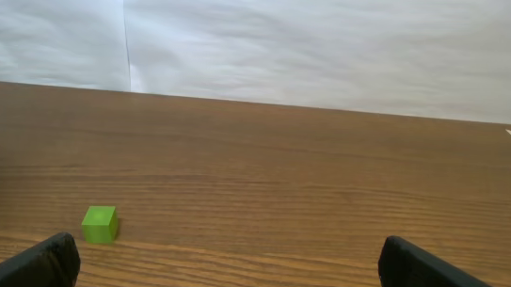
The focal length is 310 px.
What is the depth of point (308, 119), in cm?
58.7
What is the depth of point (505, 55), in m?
0.557
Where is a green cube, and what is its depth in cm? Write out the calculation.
Pixel: (100, 223)
Edge pixels: (100, 206), (100, 243)
Span in the image = 243 - 206 = 37 px
Real span ~ 3.7 cm
Depth = focal length * real span / span in the image = 310 * 3.7 / 37 = 31.0 cm
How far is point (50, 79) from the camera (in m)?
0.640
